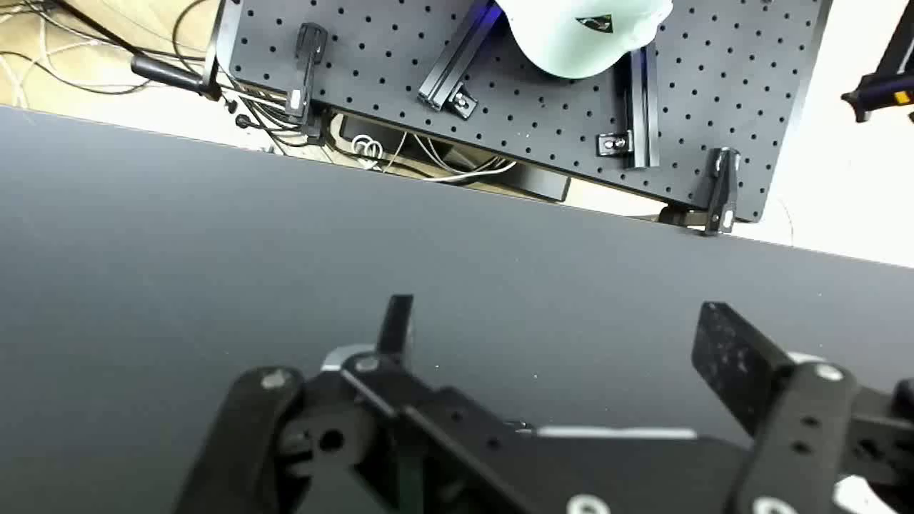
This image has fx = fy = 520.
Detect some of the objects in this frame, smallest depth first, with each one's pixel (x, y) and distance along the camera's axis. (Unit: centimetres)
black clamp: [312, 37], 54.8 cm
black clamp: [443, 86], 57.0 cm
black clamp: [719, 218], 62.1 cm
black perforated metal board: [735, 73], 62.5 cm
white cable: [363, 144], 127.4 cm

